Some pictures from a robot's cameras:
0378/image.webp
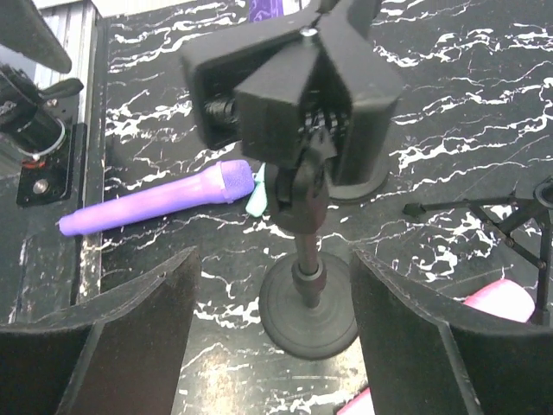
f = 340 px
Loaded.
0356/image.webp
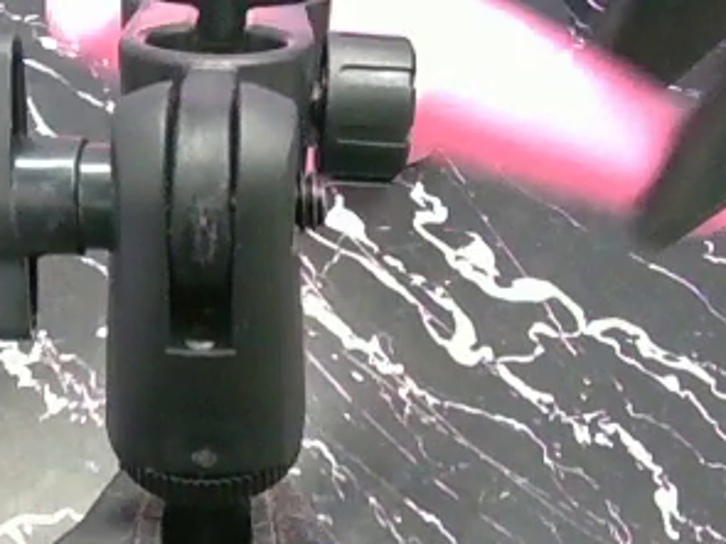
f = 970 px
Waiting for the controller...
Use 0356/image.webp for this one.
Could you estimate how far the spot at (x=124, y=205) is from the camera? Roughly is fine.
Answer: 9 centimetres
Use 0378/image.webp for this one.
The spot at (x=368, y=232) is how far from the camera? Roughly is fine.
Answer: 38 centimetres
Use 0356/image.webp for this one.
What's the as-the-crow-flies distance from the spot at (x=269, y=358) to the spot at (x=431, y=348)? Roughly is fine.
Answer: 32 centimetres
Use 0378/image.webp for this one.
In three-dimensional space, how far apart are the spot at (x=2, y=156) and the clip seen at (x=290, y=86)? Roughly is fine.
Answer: 57 centimetres
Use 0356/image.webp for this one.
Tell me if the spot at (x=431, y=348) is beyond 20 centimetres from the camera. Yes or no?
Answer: yes
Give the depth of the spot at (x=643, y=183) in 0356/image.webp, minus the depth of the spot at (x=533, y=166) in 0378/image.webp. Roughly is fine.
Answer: -14 centimetres
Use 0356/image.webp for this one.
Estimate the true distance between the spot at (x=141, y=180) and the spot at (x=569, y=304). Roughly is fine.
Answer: 37 centimetres
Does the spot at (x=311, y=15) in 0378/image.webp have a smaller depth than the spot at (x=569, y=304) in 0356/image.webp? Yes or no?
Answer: yes
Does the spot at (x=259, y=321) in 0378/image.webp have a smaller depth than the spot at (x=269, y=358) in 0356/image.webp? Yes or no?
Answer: no
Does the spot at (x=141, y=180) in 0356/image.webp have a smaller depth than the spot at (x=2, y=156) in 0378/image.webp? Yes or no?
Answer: yes
